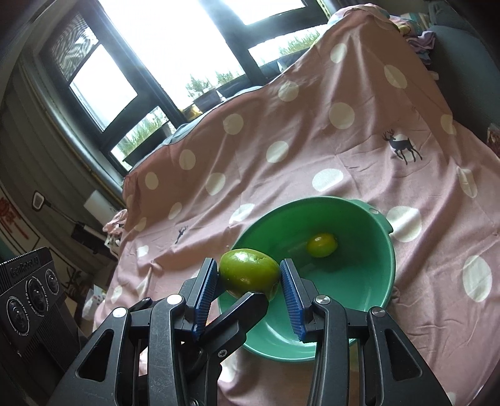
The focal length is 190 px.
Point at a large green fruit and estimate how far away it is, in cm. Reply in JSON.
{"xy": [248, 273], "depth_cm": 10.8}
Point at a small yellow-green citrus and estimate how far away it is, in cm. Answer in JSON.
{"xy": [322, 245], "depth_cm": 25.3}
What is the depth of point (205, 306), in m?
0.085
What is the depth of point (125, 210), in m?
0.840
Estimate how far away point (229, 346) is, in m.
0.076
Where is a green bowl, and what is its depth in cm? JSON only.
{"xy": [375, 300], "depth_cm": 16.3}
